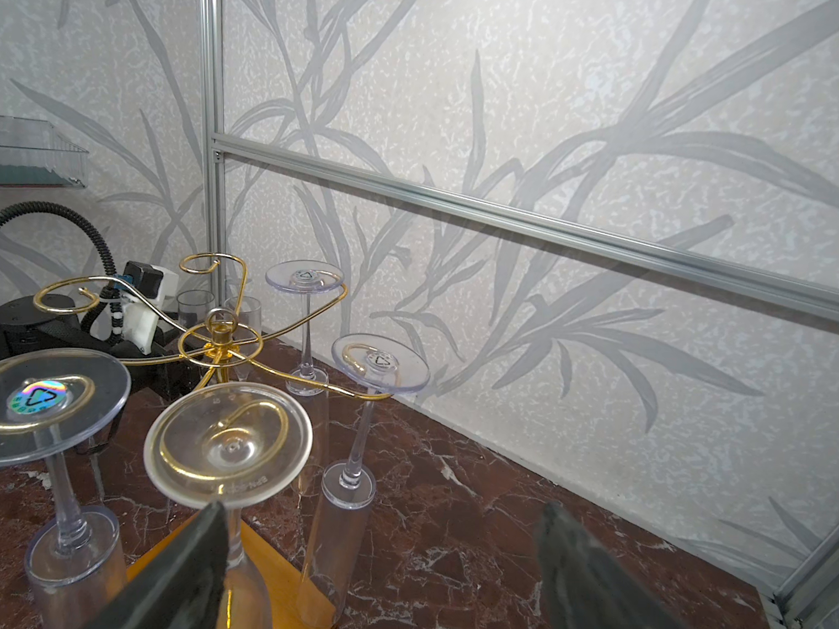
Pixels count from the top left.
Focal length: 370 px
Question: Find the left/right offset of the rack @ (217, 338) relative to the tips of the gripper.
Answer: 0.112 metres to the left or so.

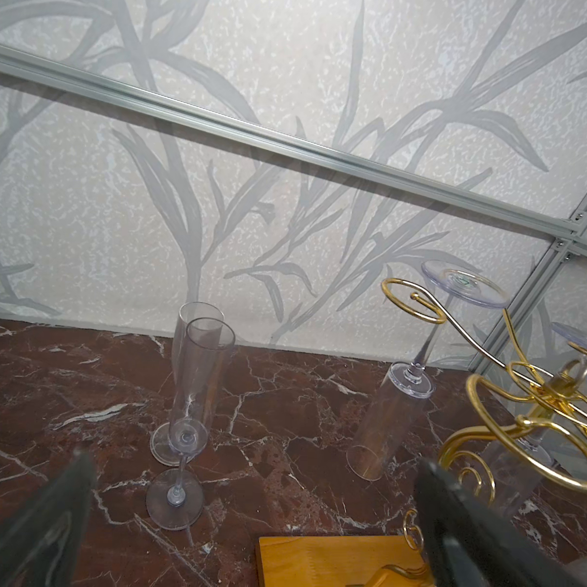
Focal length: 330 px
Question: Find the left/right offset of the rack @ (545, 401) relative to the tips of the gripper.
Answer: 0.180 metres to the right or so.

